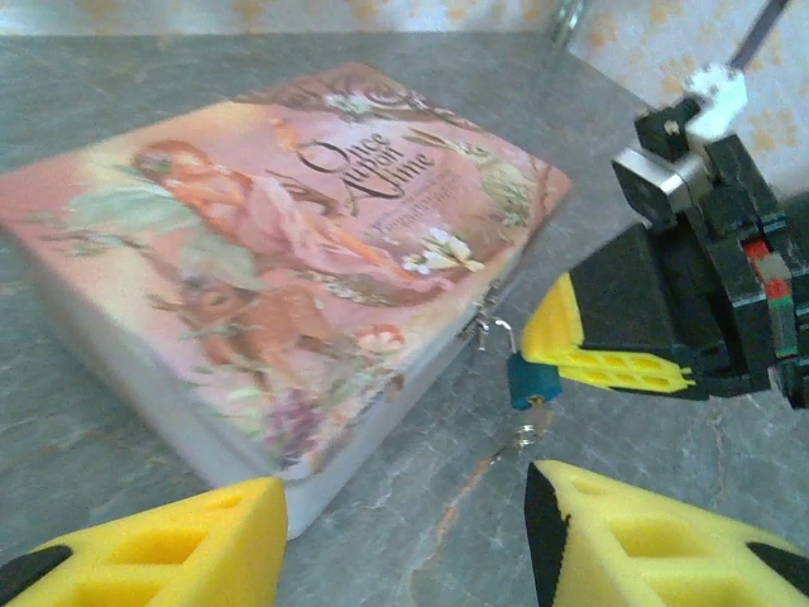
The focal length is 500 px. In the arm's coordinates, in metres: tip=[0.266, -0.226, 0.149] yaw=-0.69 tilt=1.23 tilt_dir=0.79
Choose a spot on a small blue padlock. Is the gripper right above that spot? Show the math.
Small blue padlock: at (534, 380)
Going straight down, the gripper lands at: (358, 570)
Gap right in the picture ≈ 0.076 m
Gap up in the picture ≈ 0.087 m
Picture right, in the arm's axes = (cos(yaw), sin(yaw)) = (cos(-0.69), sin(-0.69)) = (0.771, -0.637)
Picture up, in the arm's axes = (-sin(yaw), cos(yaw)) = (0.637, 0.771)
Move = gap right × picture right + gap up × picture up = 0.076 × (0.771, -0.637) + 0.087 × (0.637, 0.771) = (0.114, 0.019) m
Target = tip + move = (0.266, -0.226) + (0.114, 0.019) = (0.380, -0.207) m
Distance to move = √(0.114² + 0.019²) = 0.116 m
Lined up (within 0.02 m)? 0.116 ≥ 0.02, so no
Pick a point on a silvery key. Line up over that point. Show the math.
Silvery key: at (531, 424)
Going straight down, the gripper lands at: (358, 570)
Gap right in the picture ≈ 0.105 m
Gap up in the picture ≈ 0.104 m
Picture right, in the arm's axes = (cos(yaw), sin(yaw)) = (cos(-0.69), sin(-0.69)) = (0.771, -0.637)
Picture up, in the arm's axes = (-sin(yaw), cos(yaw)) = (0.637, 0.771)
Move = gap right × picture right + gap up × picture up = 0.105 × (0.771, -0.637) + 0.104 × (0.637, 0.771) = (0.147, 0.013) m
Target = tip + move = (0.266, -0.226) + (0.147, 0.013) = (0.413, -0.213) m
Distance to move = √(0.147² + 0.013²) = 0.148 m
Lined up to begin with (within 0.02 m)? 0.148 ≥ 0.02, so no
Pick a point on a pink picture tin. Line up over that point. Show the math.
Pink picture tin: at (278, 254)
Going straight down, the gripper lands at: (358, 570)
Gap right in the picture ≈ -0.040 m
Gap up in the picture ≈ 0.115 m
Picture right, in the arm's axes = (cos(yaw), sin(yaw)) = (cos(-0.69), sin(-0.69)) = (0.771, -0.637)
Picture up, in the arm's axes = (-sin(yaw), cos(yaw)) = (0.637, 0.771)
Move = gap right × picture right + gap up × picture up = -0.040 × (0.771, -0.637) + 0.115 × (0.637, 0.771) = (0.042, 0.114) m
Target = tip + move = (0.266, -0.226) + (0.042, 0.114) = (0.308, -0.112) m
Distance to move = √(0.042² + 0.114²) = 0.121 m
Lined up to begin with (within 0.02 m)? 0.121 ≥ 0.02, so no
